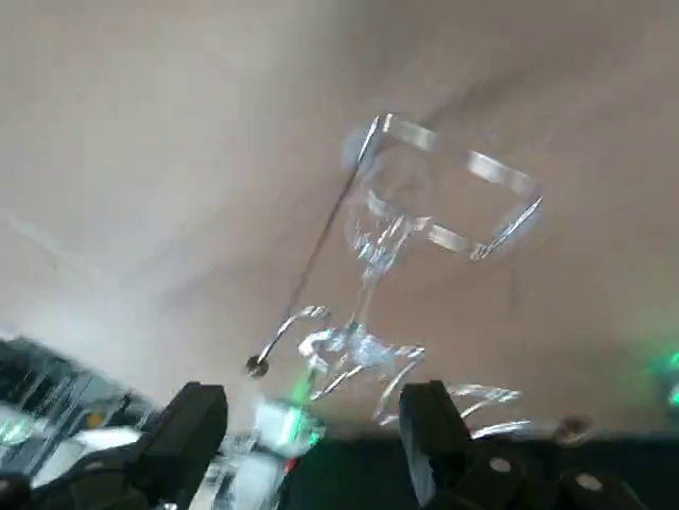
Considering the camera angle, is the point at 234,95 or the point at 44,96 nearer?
the point at 234,95

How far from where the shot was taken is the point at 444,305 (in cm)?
62.2

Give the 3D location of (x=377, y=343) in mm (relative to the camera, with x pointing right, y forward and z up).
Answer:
(64, 762, -156)

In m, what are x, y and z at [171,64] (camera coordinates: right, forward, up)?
(-0.182, 0.433, 0.208)

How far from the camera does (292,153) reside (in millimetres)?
481

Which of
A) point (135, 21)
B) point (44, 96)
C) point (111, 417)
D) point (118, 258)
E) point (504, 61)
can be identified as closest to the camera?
point (504, 61)

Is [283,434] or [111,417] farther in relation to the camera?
[111,417]

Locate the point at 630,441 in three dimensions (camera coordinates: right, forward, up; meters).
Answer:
(0.558, 0.789, -0.353)

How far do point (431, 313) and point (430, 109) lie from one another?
1.134ft

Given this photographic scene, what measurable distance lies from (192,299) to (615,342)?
73.3 cm

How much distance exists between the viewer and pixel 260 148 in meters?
0.49

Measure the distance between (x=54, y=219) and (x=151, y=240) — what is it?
195 millimetres

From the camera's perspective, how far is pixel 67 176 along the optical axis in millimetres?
626

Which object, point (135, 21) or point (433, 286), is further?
point (433, 286)

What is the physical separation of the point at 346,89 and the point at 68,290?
34.61 inches

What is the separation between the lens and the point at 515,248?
498mm

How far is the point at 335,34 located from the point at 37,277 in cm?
94.3

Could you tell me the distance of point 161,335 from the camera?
1.01 meters

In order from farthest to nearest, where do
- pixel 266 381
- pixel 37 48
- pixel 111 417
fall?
pixel 111 417 → pixel 266 381 → pixel 37 48

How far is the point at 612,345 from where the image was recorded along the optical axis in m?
0.59

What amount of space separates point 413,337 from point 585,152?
417 millimetres

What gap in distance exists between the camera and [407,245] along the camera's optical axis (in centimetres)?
54.7

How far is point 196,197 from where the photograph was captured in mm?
584
